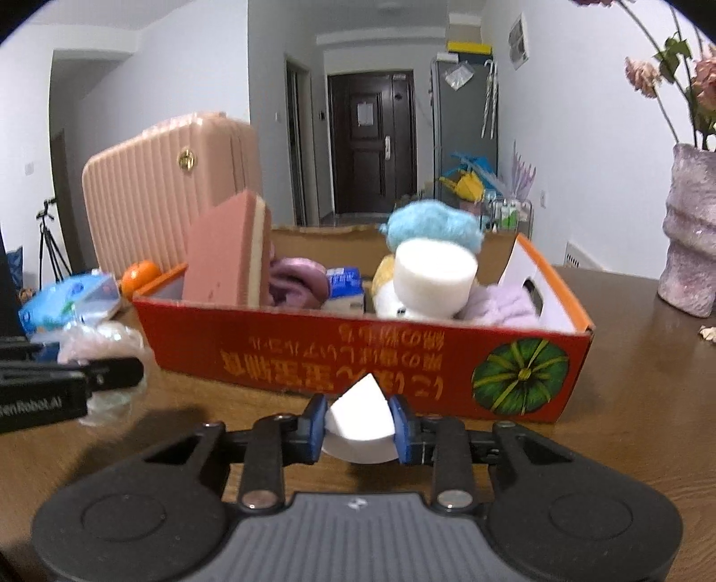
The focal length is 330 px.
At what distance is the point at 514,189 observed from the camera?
2.00m

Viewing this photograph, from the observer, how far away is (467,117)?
2.32m

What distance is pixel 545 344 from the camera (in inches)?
6.30

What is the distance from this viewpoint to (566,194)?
3.911 feet

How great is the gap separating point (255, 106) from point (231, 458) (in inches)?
116.55

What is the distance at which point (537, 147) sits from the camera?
4.841ft

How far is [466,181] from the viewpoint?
2303mm

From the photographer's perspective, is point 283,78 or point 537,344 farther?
point 283,78

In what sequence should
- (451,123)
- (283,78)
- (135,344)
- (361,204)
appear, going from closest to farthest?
1. (135,344)
2. (451,123)
3. (283,78)
4. (361,204)

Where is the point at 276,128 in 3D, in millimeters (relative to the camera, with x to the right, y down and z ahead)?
(-781, -1850, 2707)

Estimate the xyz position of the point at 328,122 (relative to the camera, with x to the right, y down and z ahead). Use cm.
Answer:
(-42.9, -279.5, 402.6)

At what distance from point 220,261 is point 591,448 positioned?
281 mm

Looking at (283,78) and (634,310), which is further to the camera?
(283,78)

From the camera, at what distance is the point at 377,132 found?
159.17 inches

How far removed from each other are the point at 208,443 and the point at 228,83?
2979 mm

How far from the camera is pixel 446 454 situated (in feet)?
0.25

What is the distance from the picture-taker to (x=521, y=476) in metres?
0.06

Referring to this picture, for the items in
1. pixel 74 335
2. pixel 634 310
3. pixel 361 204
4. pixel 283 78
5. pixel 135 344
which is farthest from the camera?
pixel 361 204

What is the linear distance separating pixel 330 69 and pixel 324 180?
67.09 inches

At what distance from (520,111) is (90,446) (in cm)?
244.0

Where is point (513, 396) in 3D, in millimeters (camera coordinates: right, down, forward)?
(93, 44, 183)

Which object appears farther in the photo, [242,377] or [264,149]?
[264,149]

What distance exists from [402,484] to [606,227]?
1.17 metres
